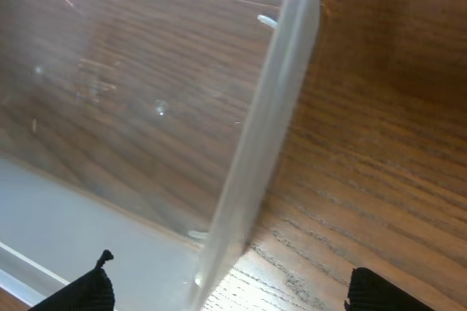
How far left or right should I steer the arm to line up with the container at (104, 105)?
94 mm to the left

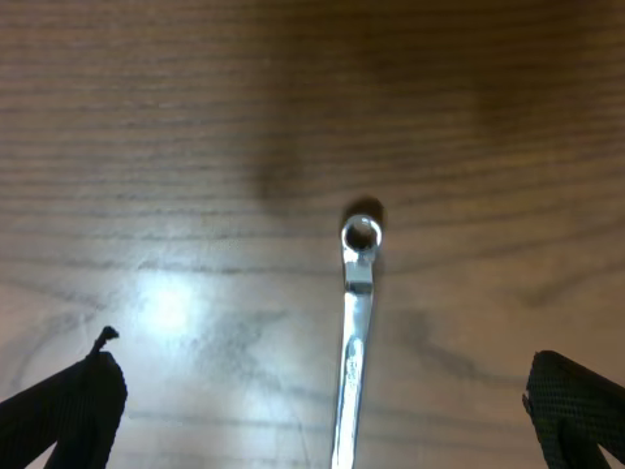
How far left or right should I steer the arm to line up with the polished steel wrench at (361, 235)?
15 mm to the right

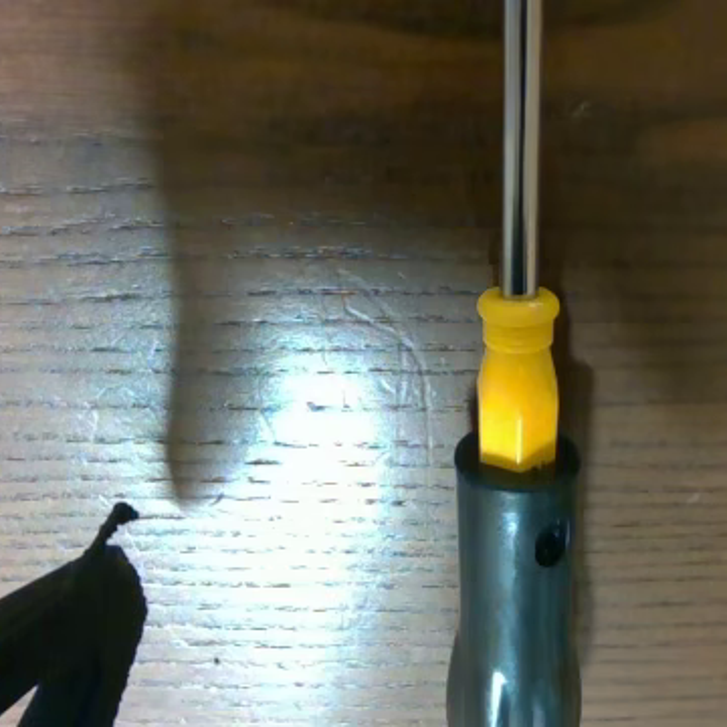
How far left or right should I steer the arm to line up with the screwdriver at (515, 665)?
11 mm to the right

